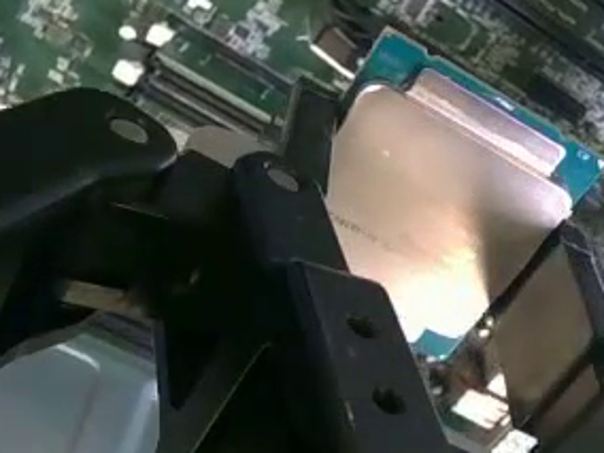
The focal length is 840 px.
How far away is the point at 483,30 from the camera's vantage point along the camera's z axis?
325mm

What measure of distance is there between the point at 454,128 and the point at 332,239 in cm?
4.1

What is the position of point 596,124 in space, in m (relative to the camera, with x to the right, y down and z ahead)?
(0.124, -0.043, 0.342)

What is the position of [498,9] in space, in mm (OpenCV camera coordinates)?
(76, -85, 320)

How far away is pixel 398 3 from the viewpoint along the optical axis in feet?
1.061

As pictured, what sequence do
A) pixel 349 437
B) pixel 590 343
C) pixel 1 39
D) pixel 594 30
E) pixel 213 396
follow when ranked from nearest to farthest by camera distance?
pixel 349 437, pixel 213 396, pixel 590 343, pixel 594 30, pixel 1 39

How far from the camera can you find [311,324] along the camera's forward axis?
0.276ft

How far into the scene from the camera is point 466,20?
32.4 centimetres

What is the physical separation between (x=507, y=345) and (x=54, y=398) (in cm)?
29.3

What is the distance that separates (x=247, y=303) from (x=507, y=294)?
6.9 centimetres

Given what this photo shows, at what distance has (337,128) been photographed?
5.43 inches

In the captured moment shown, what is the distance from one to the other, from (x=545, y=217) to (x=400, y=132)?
0.098ft

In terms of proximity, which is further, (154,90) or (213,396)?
(154,90)

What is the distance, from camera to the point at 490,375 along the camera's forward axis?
0.393 meters

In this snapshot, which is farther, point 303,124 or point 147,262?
point 303,124

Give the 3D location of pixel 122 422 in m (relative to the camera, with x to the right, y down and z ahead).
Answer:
(-0.083, 0.091, 0.404)

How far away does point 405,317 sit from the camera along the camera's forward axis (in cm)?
15.4

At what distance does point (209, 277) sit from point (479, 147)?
0.054 m

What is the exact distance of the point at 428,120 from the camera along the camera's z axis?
0.444 feet

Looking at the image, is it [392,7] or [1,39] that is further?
[1,39]

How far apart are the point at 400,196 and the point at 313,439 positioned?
7.3 cm

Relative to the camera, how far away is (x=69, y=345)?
0.422 meters

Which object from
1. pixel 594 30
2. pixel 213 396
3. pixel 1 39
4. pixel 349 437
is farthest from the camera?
pixel 1 39
